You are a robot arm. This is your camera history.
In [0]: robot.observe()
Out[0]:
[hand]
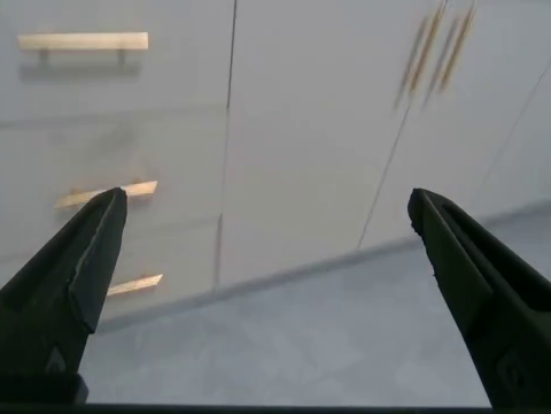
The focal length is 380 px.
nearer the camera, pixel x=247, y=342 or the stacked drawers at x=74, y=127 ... stacked drawers at x=74, y=127
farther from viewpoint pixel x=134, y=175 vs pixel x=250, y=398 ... pixel x=250, y=398
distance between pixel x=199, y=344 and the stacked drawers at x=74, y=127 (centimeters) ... 54.9
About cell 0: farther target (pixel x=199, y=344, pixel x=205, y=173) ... pixel x=199, y=344
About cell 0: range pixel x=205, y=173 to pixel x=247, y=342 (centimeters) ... 42.6
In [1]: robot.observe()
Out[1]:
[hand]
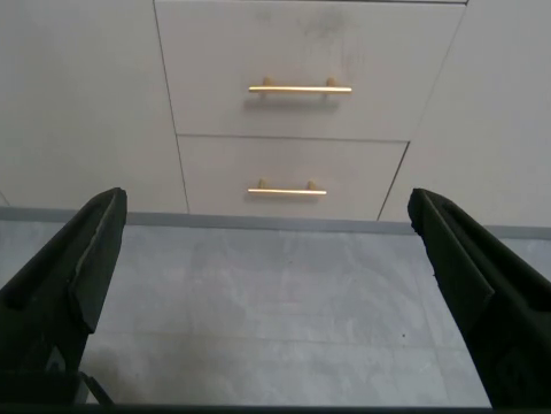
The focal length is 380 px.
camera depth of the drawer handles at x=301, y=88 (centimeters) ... 58.4
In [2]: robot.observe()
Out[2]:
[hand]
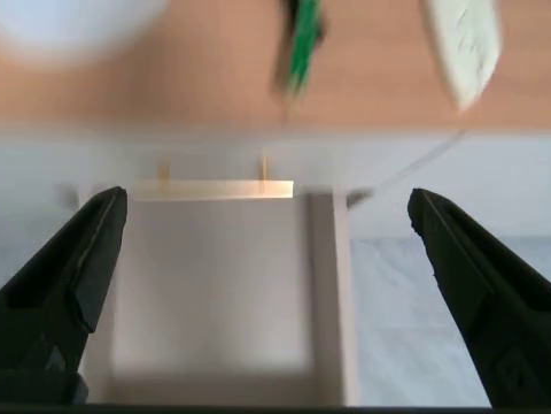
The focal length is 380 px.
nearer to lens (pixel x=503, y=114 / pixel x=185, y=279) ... pixel x=503, y=114
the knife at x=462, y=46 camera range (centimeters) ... 23.1
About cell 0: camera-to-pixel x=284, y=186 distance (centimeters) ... 79.6
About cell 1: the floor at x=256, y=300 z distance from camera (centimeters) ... 75.3
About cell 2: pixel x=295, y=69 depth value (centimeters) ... 21.7
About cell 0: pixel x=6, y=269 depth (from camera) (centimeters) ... 58.6
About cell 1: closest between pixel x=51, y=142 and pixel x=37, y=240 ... pixel x=51, y=142
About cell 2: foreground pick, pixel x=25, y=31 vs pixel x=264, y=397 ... pixel x=25, y=31
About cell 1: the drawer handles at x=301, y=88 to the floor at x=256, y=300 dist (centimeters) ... 41.5
